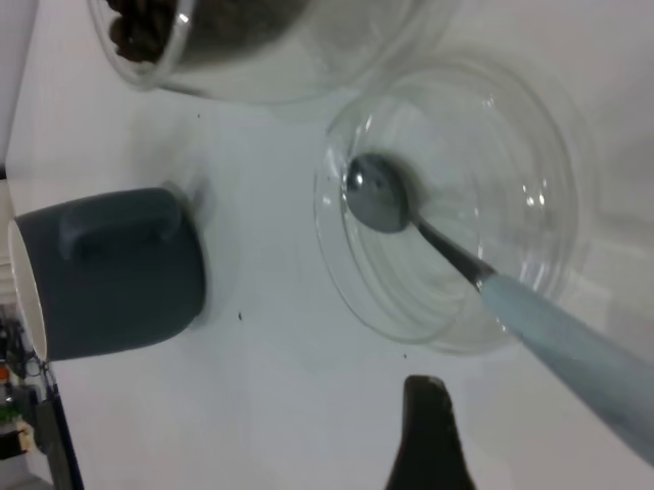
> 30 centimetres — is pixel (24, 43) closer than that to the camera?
No
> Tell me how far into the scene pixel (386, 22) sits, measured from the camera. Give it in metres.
0.200 metres
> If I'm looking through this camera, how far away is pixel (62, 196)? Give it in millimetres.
634 millimetres
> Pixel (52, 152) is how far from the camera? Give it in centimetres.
63.1 centimetres
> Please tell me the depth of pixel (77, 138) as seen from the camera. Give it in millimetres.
543 millimetres
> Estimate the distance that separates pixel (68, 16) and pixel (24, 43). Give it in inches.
7.1 inches
